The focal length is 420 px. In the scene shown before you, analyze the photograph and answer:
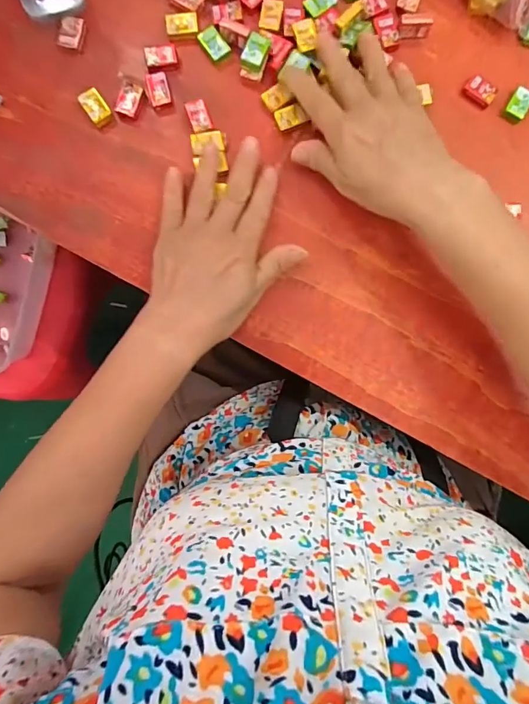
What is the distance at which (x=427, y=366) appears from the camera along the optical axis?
13.39 inches

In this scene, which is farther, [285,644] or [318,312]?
[318,312]

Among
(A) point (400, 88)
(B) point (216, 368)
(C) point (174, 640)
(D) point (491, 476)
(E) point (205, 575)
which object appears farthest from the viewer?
(B) point (216, 368)

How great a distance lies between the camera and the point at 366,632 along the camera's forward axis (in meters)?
0.191

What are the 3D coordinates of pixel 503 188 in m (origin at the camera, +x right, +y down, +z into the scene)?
(0.200, -0.138, 0.337)

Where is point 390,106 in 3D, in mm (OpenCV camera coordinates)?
(90, -176, 287)

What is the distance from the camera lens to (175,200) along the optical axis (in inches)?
12.87

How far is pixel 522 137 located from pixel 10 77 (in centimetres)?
42.4

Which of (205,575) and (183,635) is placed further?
(205,575)

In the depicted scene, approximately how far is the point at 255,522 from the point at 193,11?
0.383m

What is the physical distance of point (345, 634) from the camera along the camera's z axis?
0.623 ft

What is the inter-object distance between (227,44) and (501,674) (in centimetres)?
43.3

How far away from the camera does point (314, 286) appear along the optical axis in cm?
34.0

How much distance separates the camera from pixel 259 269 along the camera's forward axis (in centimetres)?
31.8

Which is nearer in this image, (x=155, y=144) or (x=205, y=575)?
(x=205, y=575)

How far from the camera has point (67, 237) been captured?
0.343m

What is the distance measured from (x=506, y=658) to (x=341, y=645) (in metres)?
0.072

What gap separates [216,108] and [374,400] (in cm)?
27.0

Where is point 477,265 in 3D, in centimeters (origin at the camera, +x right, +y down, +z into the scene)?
(13.5, -5.5, 25.7)

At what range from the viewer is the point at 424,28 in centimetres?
32.5

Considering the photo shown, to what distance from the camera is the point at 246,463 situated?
1.044ft

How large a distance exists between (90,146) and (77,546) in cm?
30.5

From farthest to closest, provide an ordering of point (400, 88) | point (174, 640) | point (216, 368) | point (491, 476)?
point (216, 368), point (491, 476), point (400, 88), point (174, 640)
